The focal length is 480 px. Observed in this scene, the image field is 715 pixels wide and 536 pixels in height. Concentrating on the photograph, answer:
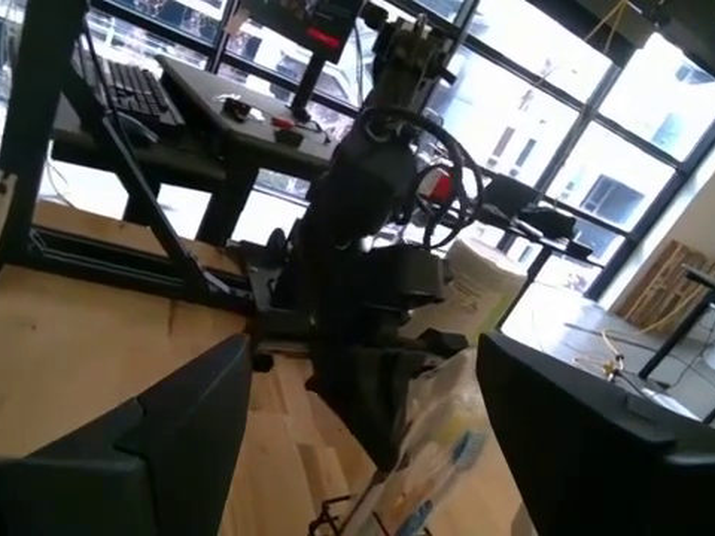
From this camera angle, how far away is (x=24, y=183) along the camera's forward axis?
478mm

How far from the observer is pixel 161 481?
0.060 m

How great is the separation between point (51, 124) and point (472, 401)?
469mm

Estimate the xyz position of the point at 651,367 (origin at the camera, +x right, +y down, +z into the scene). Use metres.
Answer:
(2.137, 0.722, 3.632)

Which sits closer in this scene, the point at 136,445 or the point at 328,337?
the point at 136,445

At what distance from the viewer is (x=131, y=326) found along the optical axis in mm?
521

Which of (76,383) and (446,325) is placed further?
(446,325)

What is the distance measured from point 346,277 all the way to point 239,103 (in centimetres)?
79.7

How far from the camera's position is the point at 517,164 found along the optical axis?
14.145 feet

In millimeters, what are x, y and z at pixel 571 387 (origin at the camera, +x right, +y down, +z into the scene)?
(34, 19, 79)

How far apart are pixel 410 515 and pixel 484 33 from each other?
3992mm

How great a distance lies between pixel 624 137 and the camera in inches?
174.73

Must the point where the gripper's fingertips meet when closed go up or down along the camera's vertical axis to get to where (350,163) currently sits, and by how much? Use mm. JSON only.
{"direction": "up", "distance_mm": 90}

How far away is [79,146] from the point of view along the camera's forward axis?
0.761 meters

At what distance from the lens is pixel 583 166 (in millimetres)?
4512

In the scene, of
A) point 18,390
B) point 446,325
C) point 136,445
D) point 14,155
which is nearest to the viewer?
point 136,445

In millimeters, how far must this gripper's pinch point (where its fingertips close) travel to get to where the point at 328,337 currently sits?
220

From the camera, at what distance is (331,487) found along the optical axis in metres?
0.460

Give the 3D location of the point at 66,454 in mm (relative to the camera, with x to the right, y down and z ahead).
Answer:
(-35, 23, 56)

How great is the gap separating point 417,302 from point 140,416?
269 mm

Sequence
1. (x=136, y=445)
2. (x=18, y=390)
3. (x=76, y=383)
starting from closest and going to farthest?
(x=136, y=445) → (x=18, y=390) → (x=76, y=383)

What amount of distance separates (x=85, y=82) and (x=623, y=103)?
4.775 meters

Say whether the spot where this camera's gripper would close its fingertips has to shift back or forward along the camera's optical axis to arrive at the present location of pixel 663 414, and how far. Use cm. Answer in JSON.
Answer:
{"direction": "back", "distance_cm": 4.0}

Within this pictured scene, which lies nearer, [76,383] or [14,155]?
[76,383]

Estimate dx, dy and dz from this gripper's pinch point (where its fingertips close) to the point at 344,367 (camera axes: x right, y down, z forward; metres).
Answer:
(-0.012, 0.047, 0.209)

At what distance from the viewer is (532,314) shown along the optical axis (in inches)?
158.46

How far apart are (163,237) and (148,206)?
0.042 meters
